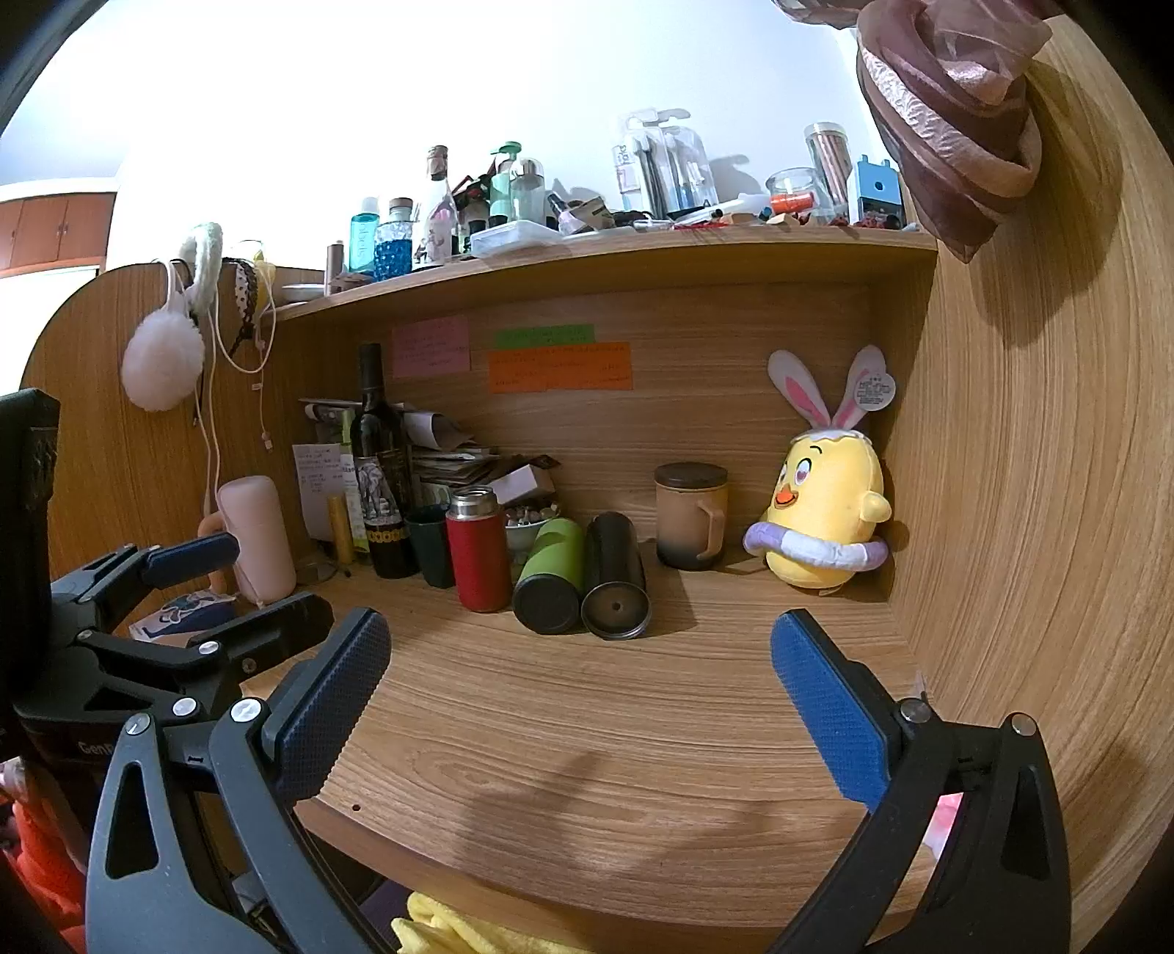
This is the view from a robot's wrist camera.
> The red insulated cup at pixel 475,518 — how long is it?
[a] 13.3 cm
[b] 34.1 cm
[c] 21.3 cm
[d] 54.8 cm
a
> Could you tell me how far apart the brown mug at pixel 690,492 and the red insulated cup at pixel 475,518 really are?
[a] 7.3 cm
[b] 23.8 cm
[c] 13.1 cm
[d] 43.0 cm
b
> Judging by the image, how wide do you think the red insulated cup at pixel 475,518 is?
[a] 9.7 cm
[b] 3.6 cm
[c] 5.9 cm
c
